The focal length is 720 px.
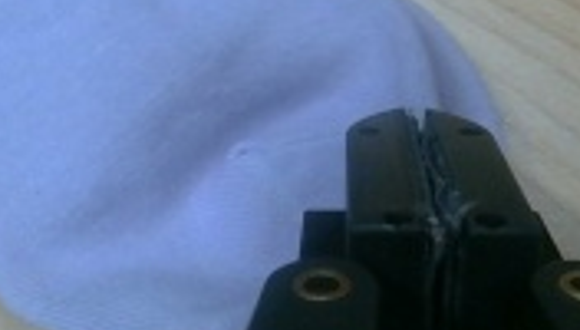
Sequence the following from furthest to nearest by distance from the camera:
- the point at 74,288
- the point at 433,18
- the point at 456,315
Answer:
the point at 433,18, the point at 74,288, the point at 456,315

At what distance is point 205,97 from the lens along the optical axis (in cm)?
11.2

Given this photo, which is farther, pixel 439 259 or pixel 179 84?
pixel 179 84

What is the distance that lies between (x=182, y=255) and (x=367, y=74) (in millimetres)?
40

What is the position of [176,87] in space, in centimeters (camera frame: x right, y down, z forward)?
(-1.7, -1.2, 11.1)

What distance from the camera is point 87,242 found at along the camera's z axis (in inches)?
4.11

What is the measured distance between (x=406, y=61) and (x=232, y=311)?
0.047 metres

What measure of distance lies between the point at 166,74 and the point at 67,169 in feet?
0.067

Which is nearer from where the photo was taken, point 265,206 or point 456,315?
point 456,315

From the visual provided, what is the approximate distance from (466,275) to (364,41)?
50 millimetres

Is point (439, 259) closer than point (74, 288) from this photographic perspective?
Yes

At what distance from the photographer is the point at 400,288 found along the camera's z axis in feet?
0.253

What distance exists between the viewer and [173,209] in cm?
10.7

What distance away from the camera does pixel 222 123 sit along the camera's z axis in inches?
4.39

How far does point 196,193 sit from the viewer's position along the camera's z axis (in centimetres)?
10.8

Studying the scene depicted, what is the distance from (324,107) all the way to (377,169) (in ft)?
0.093

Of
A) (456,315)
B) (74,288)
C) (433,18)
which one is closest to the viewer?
(456,315)

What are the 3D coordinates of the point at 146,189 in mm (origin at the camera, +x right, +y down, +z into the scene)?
(-21, 4, 107)

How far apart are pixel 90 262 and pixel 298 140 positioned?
35 millimetres

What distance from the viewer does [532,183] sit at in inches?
5.10

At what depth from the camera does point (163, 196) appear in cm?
10.7

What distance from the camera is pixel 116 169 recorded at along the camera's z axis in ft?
0.350

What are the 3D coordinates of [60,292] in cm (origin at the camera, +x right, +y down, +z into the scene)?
(-3.2, 1.8, 10.4)
